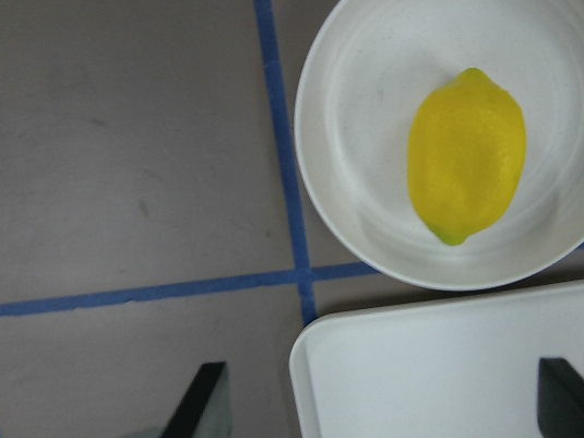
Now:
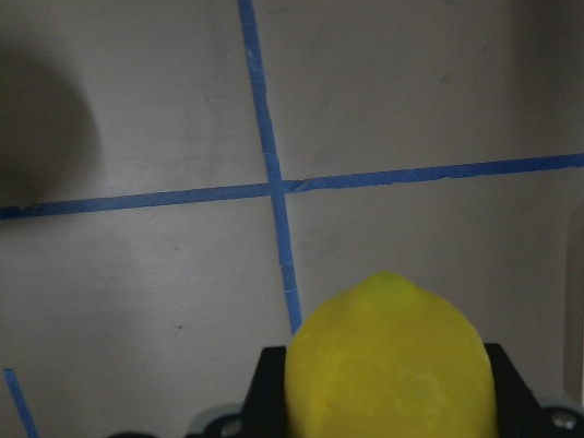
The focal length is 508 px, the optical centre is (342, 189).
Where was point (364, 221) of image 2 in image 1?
[50, 348]
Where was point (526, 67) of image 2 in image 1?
[193, 186]
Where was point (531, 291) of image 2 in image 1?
[248, 415]
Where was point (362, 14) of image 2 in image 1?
[5, 137]
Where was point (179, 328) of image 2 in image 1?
out of view
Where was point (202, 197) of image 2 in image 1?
out of view
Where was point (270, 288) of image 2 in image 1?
out of view
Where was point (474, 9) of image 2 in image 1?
[124, 129]
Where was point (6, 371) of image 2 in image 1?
out of view
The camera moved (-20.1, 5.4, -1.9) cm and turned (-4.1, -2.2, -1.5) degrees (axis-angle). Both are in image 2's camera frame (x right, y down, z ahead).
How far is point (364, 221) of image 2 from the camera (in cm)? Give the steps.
In image 1: (50, 348)
Lens distortion: small
Corrected for the turn = (50, 348) rotated by (4.1, 2.2, 1.5) degrees = (77, 299)
Disparity in x = 77 − 364 = -287 px
Pixels from centre = 77 − 342 = -265 px
Depth = (focal length × move right − pixels from centre × move ahead) / disparity = (508 × (-20.1) − (-265) × (-1.9)) / (-287) = (-10210.8 − 503.5) / (-287) = -10714.3 / (-287) = 37.3 cm
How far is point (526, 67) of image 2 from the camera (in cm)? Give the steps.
In image 1: (193, 186)
Lens distortion: small
Corrected for the turn = (193, 186) rotated by (4.1, 2.2, 1.5) degrees = (214, 146)
Disparity in x = 214 − 526 = -312 px
Pixels from centre = 214 − 342 = -128 px
Depth = (focal length × move right − pixels from centre × move ahead) / disparity = (508 × (-20.1) − (-128) × (-1.9)) / (-312) = (-10210.8 − 243.2) / (-312) = -10454 / (-312) = 33.5 cm
